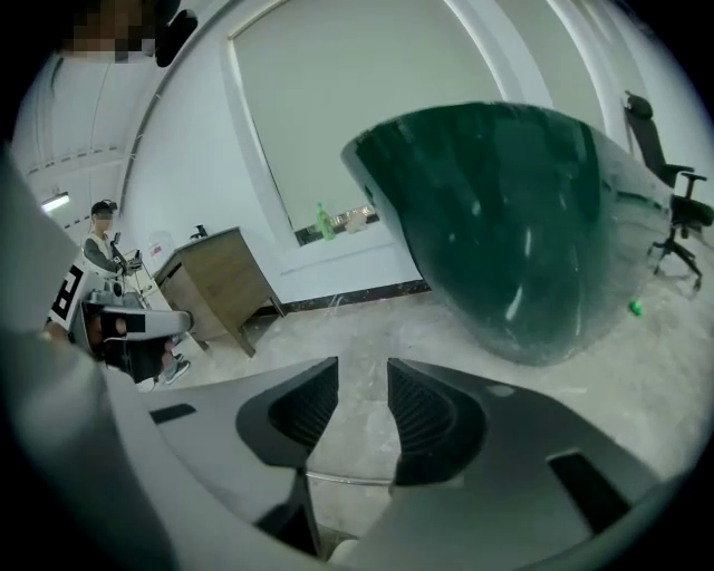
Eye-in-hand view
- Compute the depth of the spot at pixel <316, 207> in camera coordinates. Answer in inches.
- Depth: 41.4 inches.
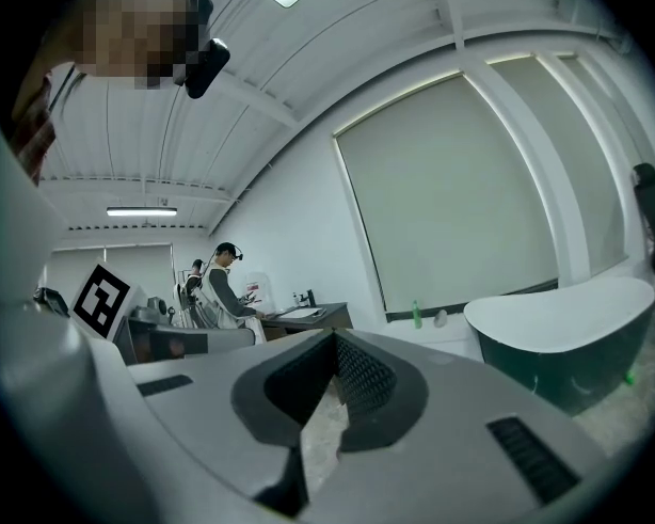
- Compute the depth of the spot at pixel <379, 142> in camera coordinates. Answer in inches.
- Depth: 51.8 inches.
